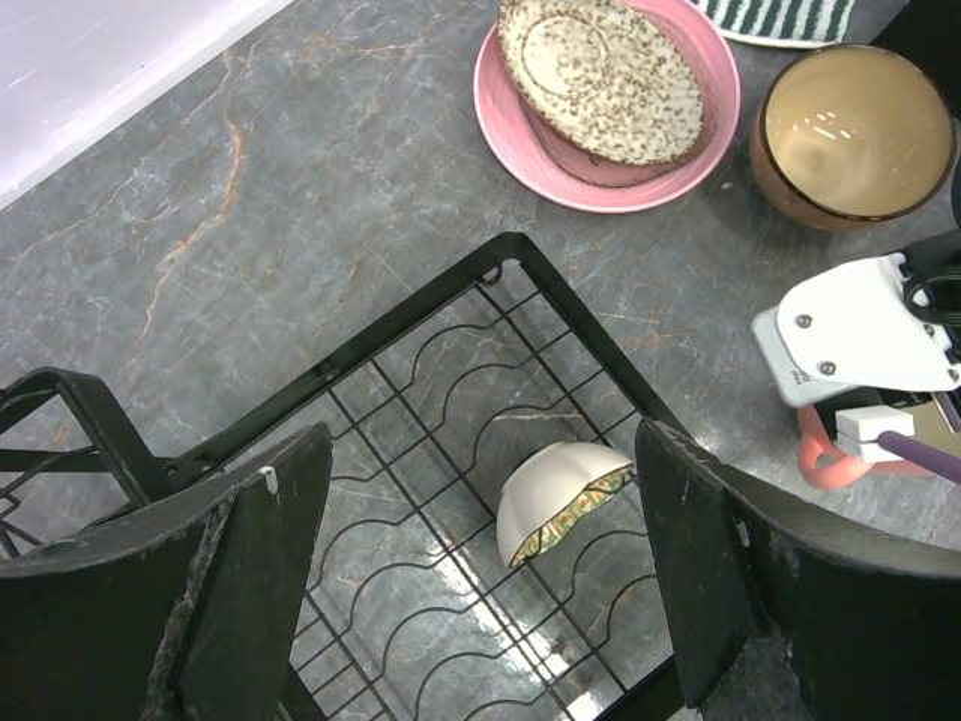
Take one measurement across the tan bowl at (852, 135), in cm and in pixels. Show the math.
Real size ≈ 12.4 cm
Edges: (827, 47), (873, 221)
Apparent size = √((873 − 827)² + (221 − 47)²) = 180 px
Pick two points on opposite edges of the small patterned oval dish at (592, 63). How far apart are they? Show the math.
Real size ≈ 14.1 cm
Edges: (515, 83), (697, 83)
Apparent size = 697 − 515 = 182 px
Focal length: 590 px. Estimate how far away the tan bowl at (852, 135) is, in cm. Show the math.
Distance from the camera = focal length × real size / apparent size = 590 × 12.4 / 180 = 40.6 cm
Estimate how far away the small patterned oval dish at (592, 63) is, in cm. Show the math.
Distance from the camera = focal length × real size / apparent size = 590 × 14.1 / 182 = 45.7 cm
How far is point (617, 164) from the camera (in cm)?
43.8
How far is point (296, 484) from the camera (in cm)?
12.2
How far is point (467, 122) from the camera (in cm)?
46.3
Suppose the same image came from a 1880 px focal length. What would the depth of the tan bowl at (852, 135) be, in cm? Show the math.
Distance from the camera = focal length × real size / apparent size = 1880 × 12.4 / 180 = 129.5 cm
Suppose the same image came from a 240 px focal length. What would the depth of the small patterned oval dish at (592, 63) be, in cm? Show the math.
Distance from the camera = focal length × real size / apparent size = 240 × 14.1 / 182 = 18.6 cm
